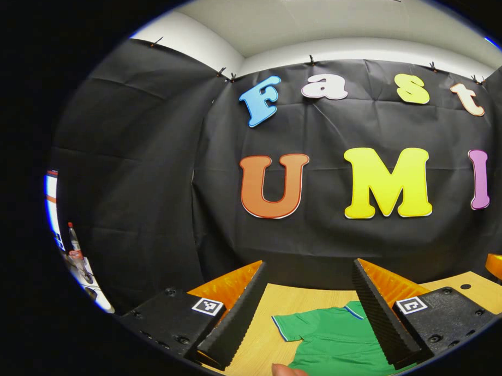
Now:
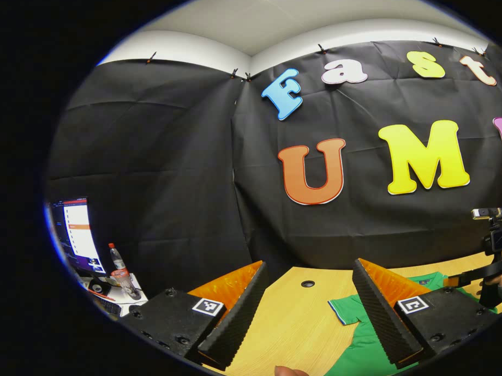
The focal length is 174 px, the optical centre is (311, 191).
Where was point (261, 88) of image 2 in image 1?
[241, 91]
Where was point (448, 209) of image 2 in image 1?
[405, 238]
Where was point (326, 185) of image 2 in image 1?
[282, 200]
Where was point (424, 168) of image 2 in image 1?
[386, 195]
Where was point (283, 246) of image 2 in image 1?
[232, 256]
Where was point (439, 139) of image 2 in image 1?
[406, 167]
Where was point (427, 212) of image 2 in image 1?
[383, 239]
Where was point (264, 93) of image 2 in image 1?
[242, 97]
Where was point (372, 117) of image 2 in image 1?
[342, 137]
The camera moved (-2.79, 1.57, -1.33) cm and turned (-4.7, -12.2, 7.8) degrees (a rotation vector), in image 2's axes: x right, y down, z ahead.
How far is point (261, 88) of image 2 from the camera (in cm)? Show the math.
Same point in image 1: (241, 91)
Lens distortion: too large to triangulate
Estimated depth ~ 88.5 cm
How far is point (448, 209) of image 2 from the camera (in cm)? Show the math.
Same point in image 1: (405, 238)
Lens distortion: too large to triangulate
Estimated depth ~ 49.0 cm
